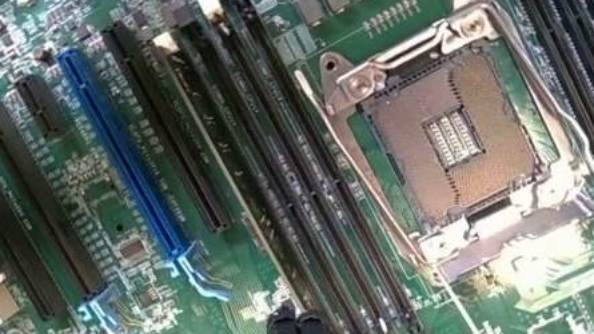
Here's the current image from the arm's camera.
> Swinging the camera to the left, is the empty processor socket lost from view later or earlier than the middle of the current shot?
earlier
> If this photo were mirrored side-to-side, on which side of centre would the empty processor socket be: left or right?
left
